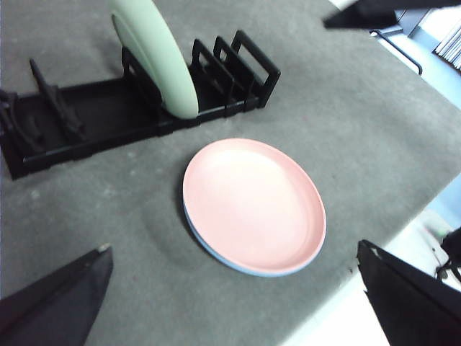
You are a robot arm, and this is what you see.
Along the approach vector, what's the offset from the TCP to the pink plate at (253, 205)?

It's 0.304 m.

Is the pink plate left or right of the gripper, and by how much?

About 0.024 m to the right, I think.

